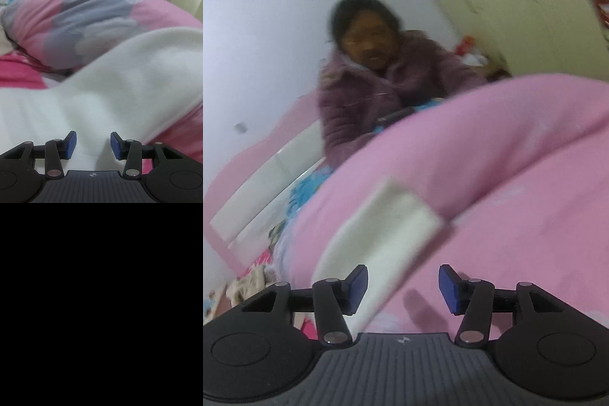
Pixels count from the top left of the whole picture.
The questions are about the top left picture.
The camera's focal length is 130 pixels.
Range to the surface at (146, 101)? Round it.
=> About 16 cm.
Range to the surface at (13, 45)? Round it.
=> About 27 cm.
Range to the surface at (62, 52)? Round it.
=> About 19 cm.
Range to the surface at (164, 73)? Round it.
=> About 15 cm.
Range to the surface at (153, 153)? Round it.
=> About 9 cm.
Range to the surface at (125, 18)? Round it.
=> About 16 cm.
